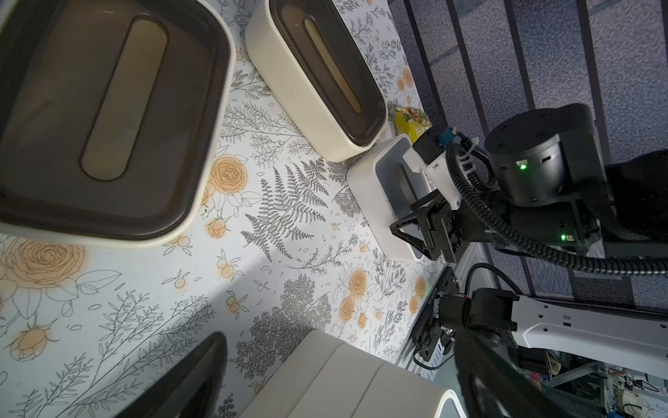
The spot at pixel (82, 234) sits 0.138 m from the camera.
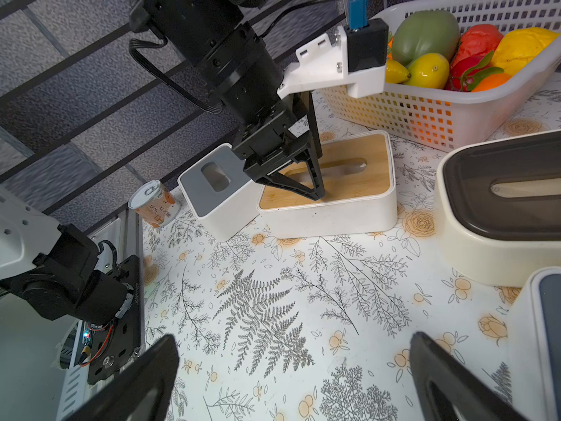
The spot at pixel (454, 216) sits 0.196 m from the camera.
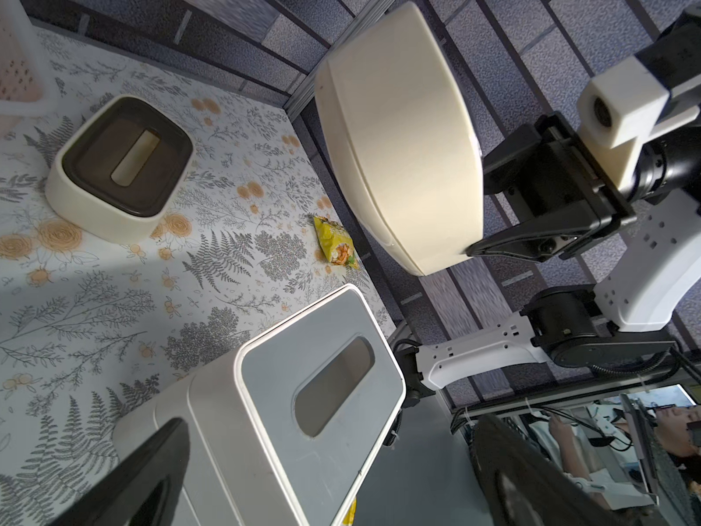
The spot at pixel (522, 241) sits 0.251 m from the camera.
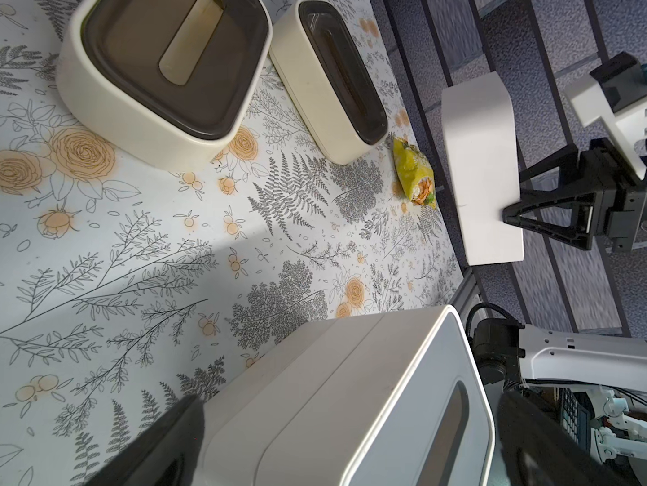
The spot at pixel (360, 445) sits 0.144 m from the camera.
